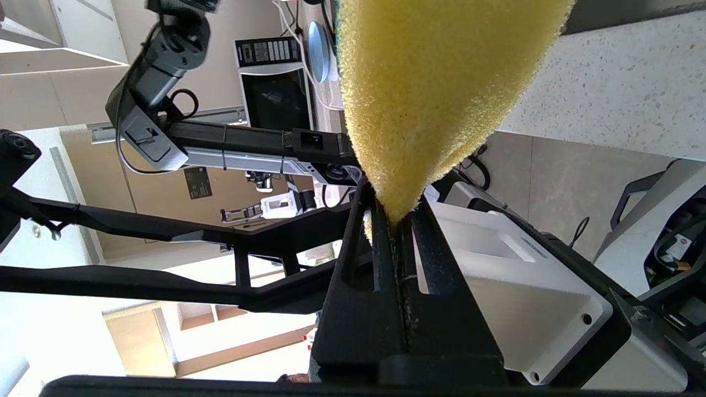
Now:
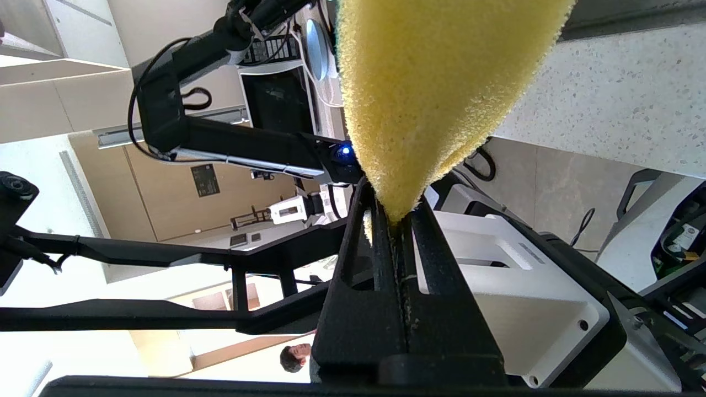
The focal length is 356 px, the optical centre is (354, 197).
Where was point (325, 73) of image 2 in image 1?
[325, 75]
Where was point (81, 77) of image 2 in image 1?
[78, 70]
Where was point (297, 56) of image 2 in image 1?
[297, 58]
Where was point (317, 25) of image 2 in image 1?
[320, 27]
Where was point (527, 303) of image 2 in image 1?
[533, 293]
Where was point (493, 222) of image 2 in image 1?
[495, 218]
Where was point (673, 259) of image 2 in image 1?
[666, 270]
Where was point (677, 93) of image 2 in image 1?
[689, 78]
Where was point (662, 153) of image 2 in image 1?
[672, 138]
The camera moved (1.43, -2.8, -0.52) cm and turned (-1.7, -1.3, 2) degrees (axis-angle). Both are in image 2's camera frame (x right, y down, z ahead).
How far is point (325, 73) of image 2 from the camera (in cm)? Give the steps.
Match in image 1: (325, 75)
Lens distortion: small
With the camera's turn undone = (325, 75) rotated by (1.7, 1.3, -2) degrees = (328, 64)
Parallax in y = 64 - 73 = -9 px, too small to triangulate
Depth: about 124.7 cm
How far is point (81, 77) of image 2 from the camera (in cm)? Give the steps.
Match in image 1: (78, 70)
Lens distortion: small
With the camera's turn undone = (78, 70) rotated by (1.7, 1.3, -2) degrees = (84, 70)
Parallax in y = 70 - 77 = -7 px, too small to triangulate
Depth: about 161.3 cm
